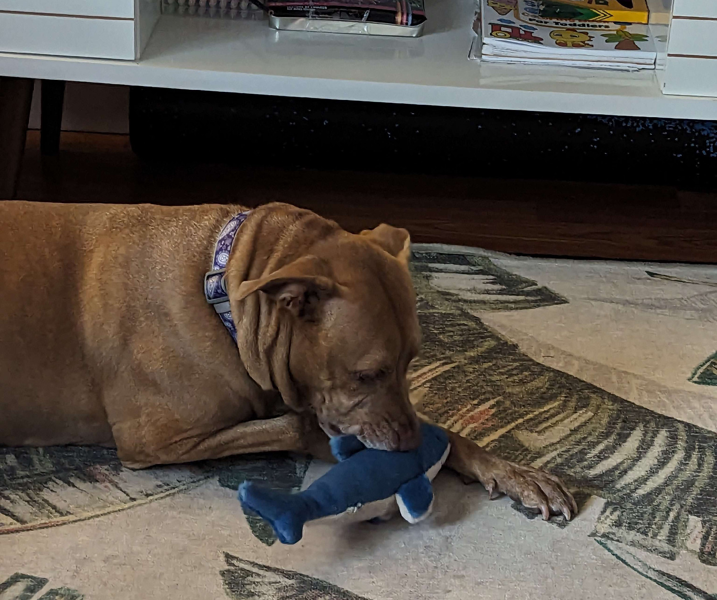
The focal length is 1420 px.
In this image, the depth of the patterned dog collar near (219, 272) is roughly 153cm.
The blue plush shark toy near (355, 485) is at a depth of 150cm.
